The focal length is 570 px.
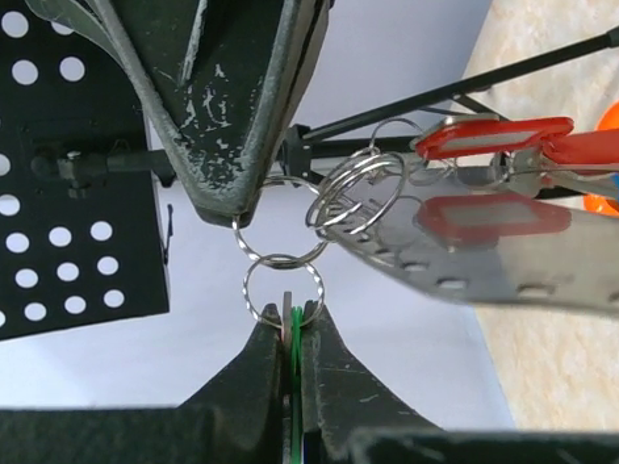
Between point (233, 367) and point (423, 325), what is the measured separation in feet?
2.66

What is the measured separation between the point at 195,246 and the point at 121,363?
0.22 meters

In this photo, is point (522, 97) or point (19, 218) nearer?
point (19, 218)

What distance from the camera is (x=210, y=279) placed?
2.931ft

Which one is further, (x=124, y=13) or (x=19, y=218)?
(x=19, y=218)

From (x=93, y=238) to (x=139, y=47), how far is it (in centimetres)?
51.4

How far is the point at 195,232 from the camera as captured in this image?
939mm

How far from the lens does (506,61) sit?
714mm

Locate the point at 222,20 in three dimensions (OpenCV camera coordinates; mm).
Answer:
(-22, -52, 141)

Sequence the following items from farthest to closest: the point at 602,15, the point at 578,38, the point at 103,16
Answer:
the point at 578,38, the point at 602,15, the point at 103,16

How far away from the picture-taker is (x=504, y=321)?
77.6cm

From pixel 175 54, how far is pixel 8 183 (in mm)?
506

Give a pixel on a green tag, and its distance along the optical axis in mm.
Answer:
[295, 345], 113 mm

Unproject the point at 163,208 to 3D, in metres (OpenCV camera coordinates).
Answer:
(-0.169, -0.027, 0.652)

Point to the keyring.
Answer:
[320,280]

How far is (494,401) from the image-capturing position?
0.81 metres

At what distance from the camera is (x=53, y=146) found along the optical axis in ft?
1.83

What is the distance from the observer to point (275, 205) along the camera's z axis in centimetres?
96.7

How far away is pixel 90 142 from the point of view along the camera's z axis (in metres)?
0.57
